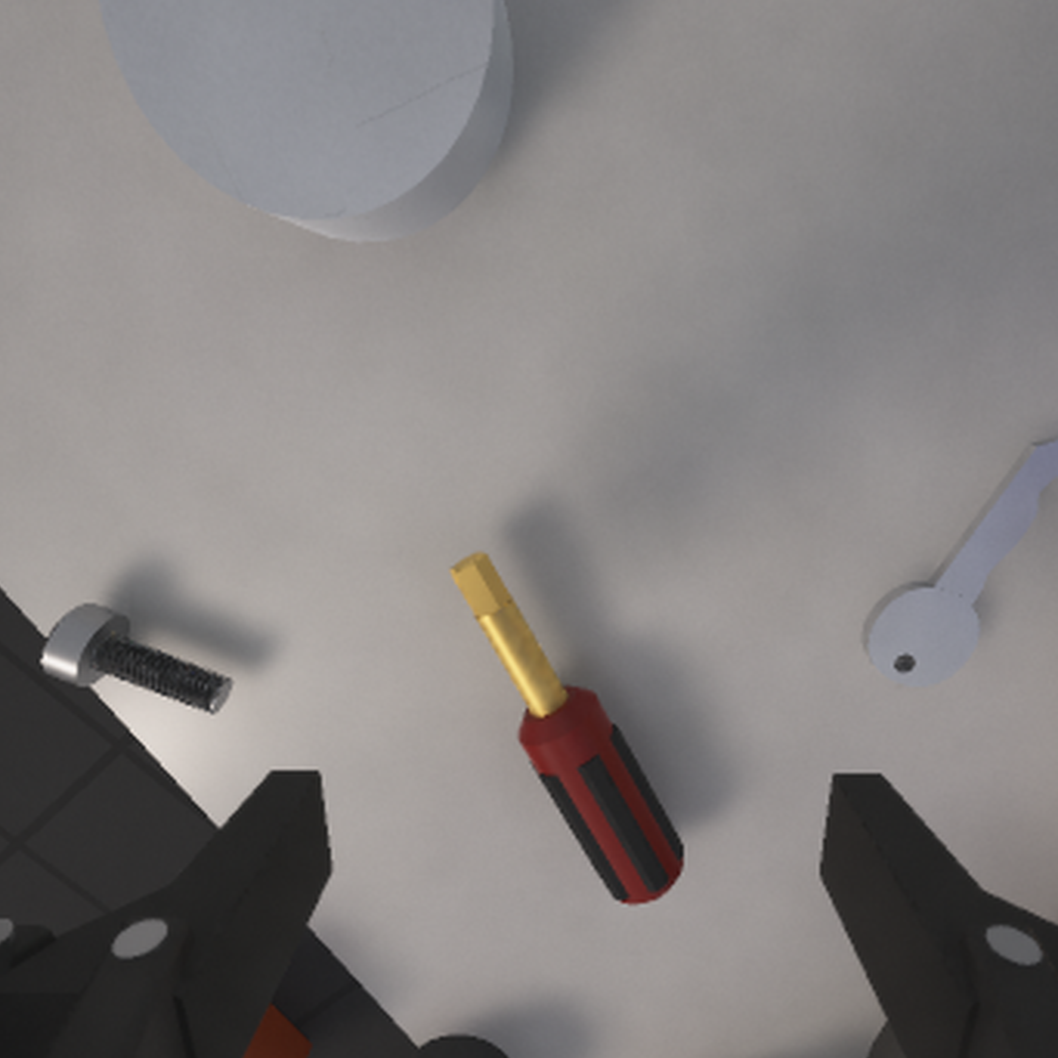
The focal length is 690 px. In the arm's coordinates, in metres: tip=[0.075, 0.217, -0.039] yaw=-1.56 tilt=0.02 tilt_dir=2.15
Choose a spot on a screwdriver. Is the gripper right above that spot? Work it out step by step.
Screwdriver: at (576, 753)
Where the gripper would land: (579, 724)
Offset right in the image ~ -0.001 m
Offset up in the image ~ -0.005 m
Image right, in the arm's axes = (cos(yaw), sin(yaw)) = (cos(-1.56), sin(-1.56)) = (0.011, -1.000)
Image up, in the arm's axes = (-sin(yaw), cos(yaw)) = (1.000, 0.011)
Move = offset right * image right + offset up * image up = -0.001 * (0.011, -1.000) + (-0.005) * (1.000, 0.011) = (-0.005, 0.001) m
New position = tip + move = (0.075, 0.217) + (-0.005, 0.001) = (0.070, 0.218) m
Length of the move = sqrt((-0.005)**2 + 0.001**2) = 0.005 m
Lined up (within 0.02 m)? 0.005 < 0.02, so yes
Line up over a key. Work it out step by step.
Key: at (945, 601)
Where the gripper would land: (579, 724)
Offset right in the image ~ 0.069 m
Offset up in the image ~ 0.020 m
Image right, in the arm's axes = (cos(yaw), sin(yaw)) = (cos(-1.56), sin(-1.56)) = (0.011, -1.000)
Image up, in the arm's axes = (-sin(yaw), cos(yaw)) = (1.000, 0.011)
Move = offset right * image right + offset up * image up = 0.069 * (0.011, -1.000) + 0.020 * (1.000, 0.011) = (0.021, -0.069) m
New position = tip + move = (0.075, 0.217) + (0.021, -0.069) = (0.096, 0.148) m
Length of the move = sqrt(0.021**2 + (-0.069)**2) = 0.072 m
Lined up before moving (within 0.02 m)? 0.072 >= 0.02, so no
